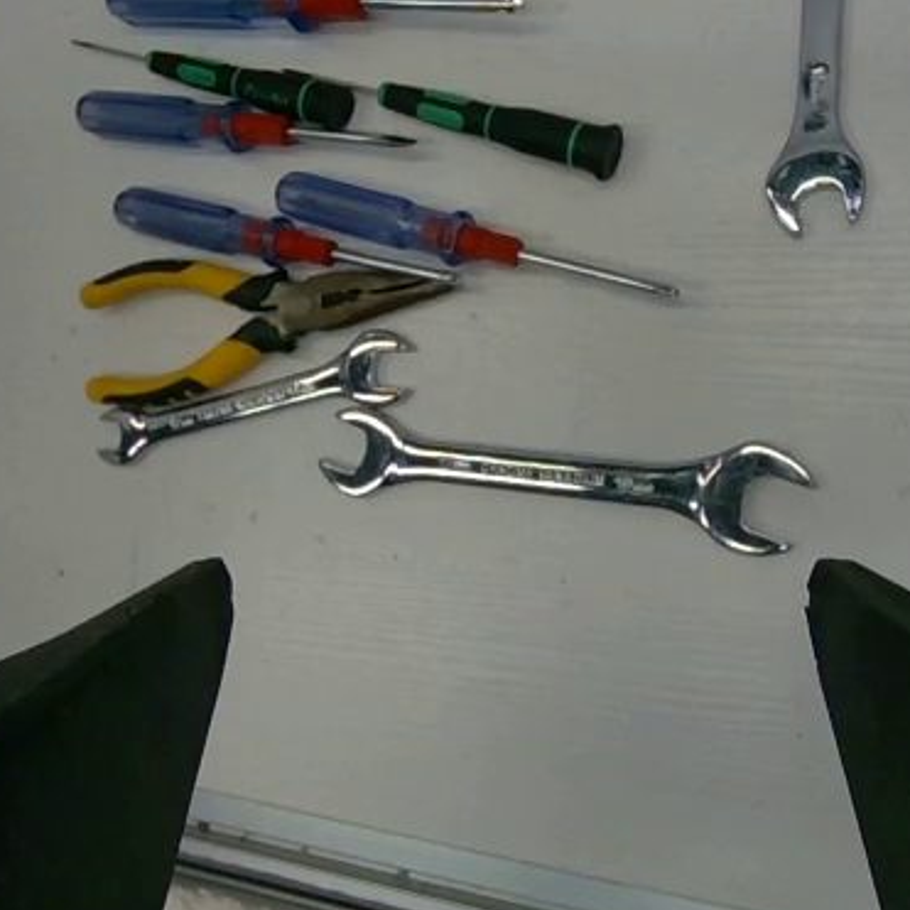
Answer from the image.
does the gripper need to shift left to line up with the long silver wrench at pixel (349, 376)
Yes
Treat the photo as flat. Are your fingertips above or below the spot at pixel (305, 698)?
Above
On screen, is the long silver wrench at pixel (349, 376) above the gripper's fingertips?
Yes
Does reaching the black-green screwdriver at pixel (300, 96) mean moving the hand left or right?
Left
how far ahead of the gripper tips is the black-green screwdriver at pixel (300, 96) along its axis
10.2 inches
